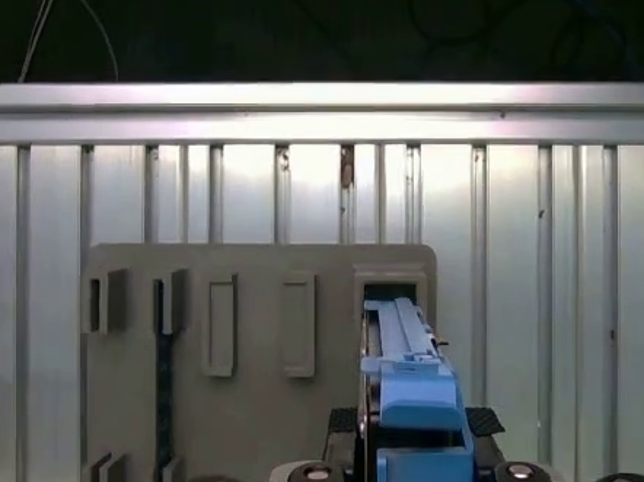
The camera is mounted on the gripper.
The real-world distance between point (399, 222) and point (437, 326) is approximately 67mm.
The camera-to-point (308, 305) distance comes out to 334mm.
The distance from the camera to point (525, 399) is 341mm.
